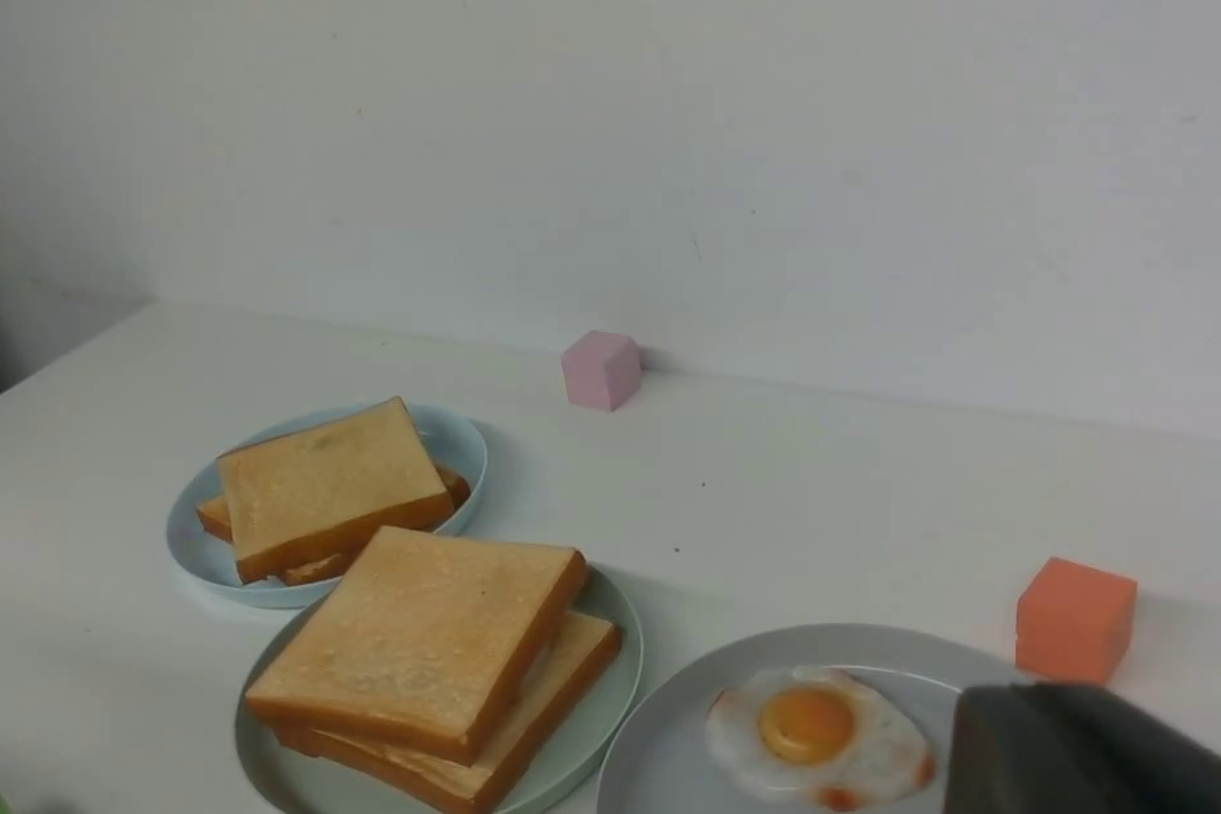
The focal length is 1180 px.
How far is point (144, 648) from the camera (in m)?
0.613
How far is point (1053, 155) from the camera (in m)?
0.557
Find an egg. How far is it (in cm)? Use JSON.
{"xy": [812, 739], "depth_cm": 46.8}
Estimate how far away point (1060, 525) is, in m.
0.566
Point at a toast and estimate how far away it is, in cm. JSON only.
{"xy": [401, 667], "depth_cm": 50.1}
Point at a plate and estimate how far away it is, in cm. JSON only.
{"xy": [320, 795], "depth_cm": 50.5}
